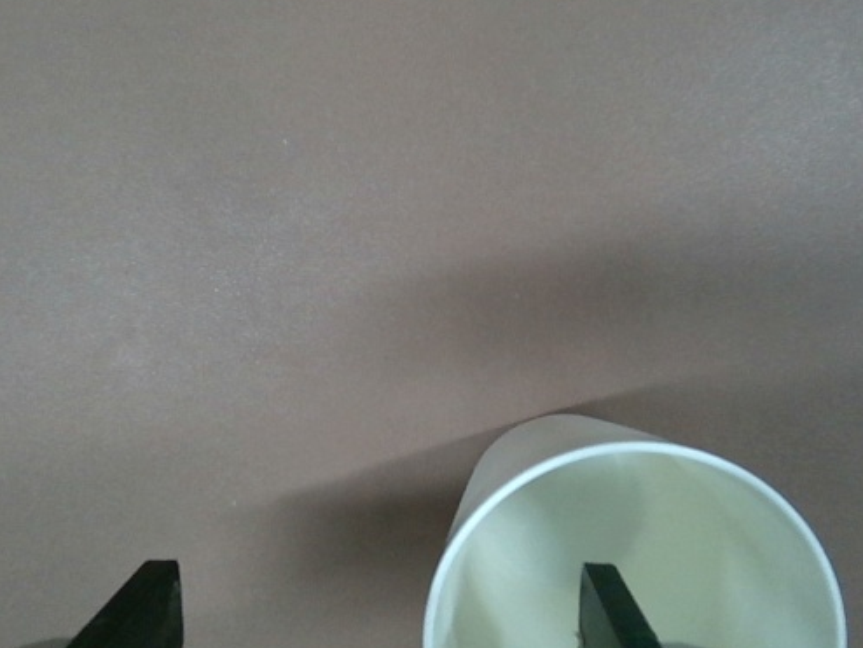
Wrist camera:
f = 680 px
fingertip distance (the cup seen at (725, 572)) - 88 mm
